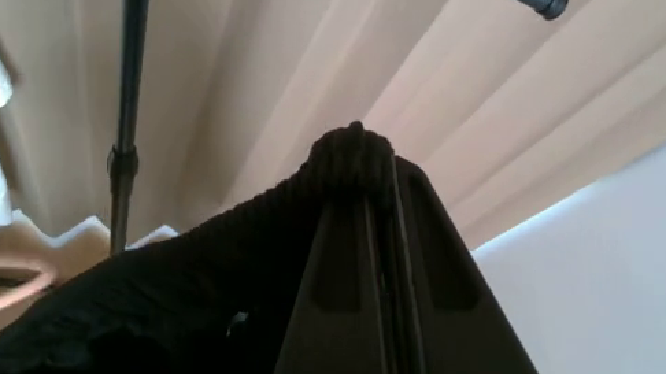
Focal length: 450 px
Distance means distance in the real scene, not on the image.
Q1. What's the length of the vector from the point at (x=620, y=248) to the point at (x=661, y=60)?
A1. Around 37.6 cm

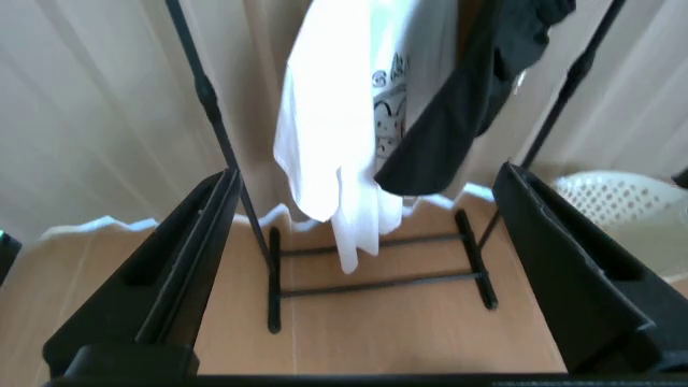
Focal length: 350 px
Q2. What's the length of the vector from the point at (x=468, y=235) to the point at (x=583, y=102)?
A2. Around 58.9 cm

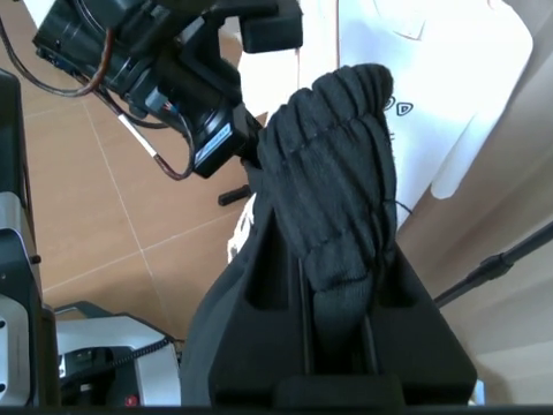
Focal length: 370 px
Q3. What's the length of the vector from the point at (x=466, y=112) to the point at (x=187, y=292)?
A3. Around 104.3 cm

